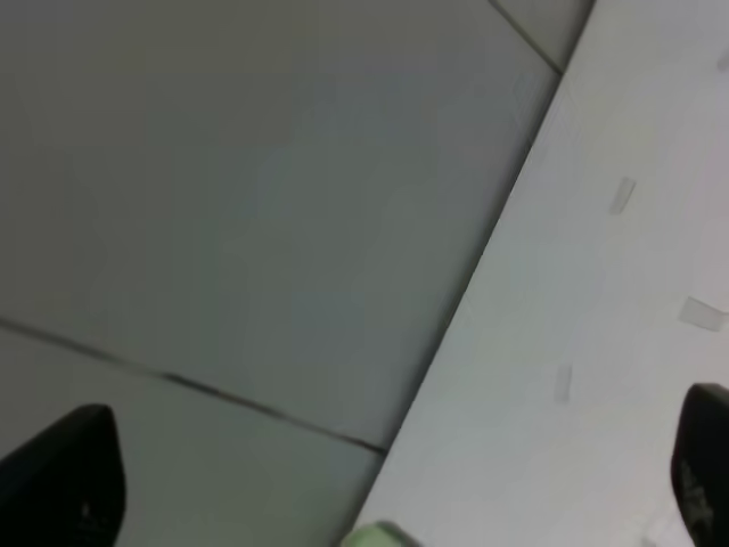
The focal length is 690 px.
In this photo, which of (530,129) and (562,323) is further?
(530,129)

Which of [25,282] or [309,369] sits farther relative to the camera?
[309,369]

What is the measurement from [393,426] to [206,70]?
1.186 ft

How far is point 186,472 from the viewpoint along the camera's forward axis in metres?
0.544

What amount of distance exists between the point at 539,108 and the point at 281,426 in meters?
0.372

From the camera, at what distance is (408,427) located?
0.623 m

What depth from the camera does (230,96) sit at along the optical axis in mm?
480

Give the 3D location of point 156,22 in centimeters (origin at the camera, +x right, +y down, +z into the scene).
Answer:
(-13.1, -15.6, 44.1)

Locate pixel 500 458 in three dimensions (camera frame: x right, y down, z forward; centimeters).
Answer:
(10.3, 14.3, 52.7)

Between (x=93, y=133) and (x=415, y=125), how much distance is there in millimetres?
255

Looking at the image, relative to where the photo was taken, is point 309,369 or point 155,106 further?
point 309,369

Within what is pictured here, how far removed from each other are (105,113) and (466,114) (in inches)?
11.93

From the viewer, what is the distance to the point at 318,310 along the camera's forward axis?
574mm

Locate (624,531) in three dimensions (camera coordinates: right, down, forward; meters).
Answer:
(0.162, 0.163, 0.437)

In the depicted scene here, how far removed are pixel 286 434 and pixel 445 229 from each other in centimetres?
22.8

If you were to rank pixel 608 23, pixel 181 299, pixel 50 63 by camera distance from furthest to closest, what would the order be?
pixel 608 23
pixel 181 299
pixel 50 63

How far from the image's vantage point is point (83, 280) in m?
0.461

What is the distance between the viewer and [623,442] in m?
0.459

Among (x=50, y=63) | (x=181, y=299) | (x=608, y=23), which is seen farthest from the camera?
(x=608, y=23)

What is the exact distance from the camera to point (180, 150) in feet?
1.547

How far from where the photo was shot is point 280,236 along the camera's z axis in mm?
534

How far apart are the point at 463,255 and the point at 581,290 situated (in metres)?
0.140

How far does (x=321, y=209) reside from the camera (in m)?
0.548
